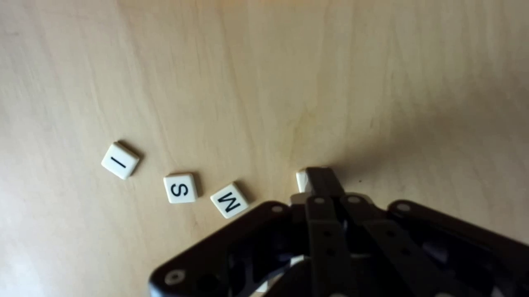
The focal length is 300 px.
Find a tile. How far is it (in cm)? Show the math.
Position in the image: (120, 160)
Edge pixels: (106, 152), (133, 169)
Span in the image = √((133 − 106)² + (169 − 152)²) = 32 px
Physical span ≈ 1.9 cm
Depth = focal length × physical span / span in the image = 300 × 1.9 / 32 = 17.8 cm
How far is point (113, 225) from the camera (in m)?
0.210
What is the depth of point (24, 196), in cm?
21.2
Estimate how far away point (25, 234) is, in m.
0.223
